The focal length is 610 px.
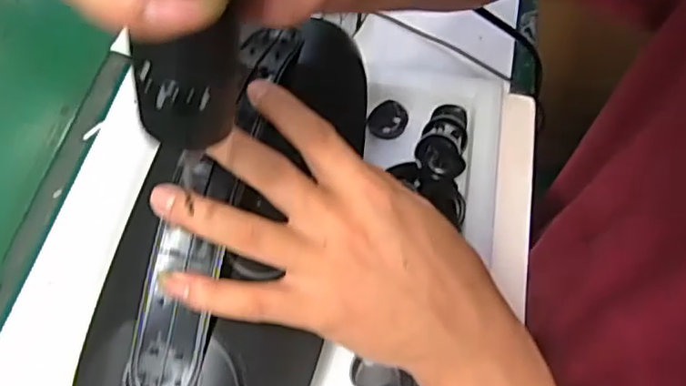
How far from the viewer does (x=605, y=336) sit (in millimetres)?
337

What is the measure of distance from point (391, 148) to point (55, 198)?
0.277 meters

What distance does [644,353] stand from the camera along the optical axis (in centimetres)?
30.8

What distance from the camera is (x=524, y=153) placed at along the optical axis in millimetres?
532

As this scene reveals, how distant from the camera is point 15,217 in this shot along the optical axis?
0.570 metres

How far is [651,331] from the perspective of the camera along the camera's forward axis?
0.302 meters

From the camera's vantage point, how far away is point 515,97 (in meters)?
0.549

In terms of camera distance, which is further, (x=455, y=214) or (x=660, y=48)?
(x=455, y=214)

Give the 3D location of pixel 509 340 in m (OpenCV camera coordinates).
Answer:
(0.081, 0.072, 0.298)

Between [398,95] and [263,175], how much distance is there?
0.793 feet

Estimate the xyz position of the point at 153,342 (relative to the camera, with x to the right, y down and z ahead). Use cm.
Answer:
(-9.0, 7.1, 28.9)

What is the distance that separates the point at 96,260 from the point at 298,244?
8.71 inches

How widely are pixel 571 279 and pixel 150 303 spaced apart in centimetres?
24.7

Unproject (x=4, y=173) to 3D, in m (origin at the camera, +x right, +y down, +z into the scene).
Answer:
(-0.314, -0.018, 0.563)

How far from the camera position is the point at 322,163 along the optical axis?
0.300m

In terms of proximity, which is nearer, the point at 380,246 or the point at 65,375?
the point at 380,246

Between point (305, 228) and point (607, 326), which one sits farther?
point (607, 326)

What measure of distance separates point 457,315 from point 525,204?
0.248m

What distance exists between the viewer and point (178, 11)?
0.157 m

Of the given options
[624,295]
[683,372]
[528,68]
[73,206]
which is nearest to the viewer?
[683,372]

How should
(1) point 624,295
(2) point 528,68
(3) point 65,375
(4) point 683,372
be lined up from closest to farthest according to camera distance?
1. (4) point 683,372
2. (1) point 624,295
3. (3) point 65,375
4. (2) point 528,68

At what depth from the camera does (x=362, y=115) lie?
488 millimetres

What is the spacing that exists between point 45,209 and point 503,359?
379mm
